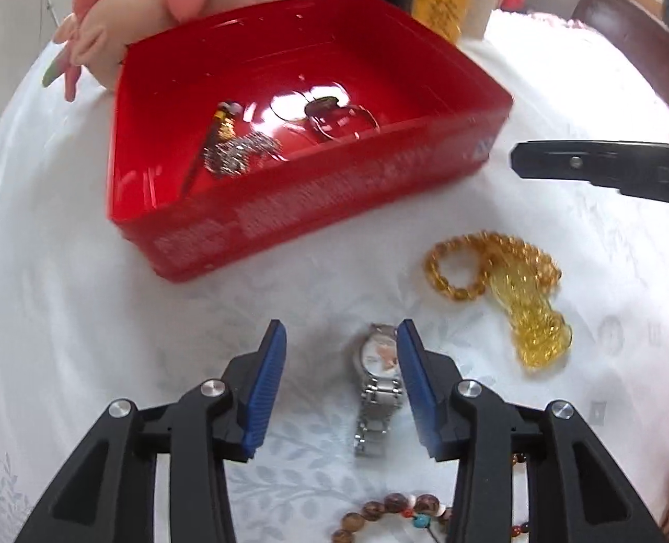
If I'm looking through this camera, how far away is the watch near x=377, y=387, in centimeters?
Approx. 14.2 centimeters
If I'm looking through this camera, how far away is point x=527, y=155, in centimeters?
Approx. 12.9 centimeters
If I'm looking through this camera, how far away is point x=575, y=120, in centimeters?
Approx. 27.1 centimeters
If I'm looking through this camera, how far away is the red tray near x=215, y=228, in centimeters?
Approx. 15.1 centimeters
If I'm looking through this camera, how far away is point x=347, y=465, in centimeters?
Approx. 14.3 centimeters
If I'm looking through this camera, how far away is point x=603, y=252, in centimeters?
Approx. 19.7 centimeters
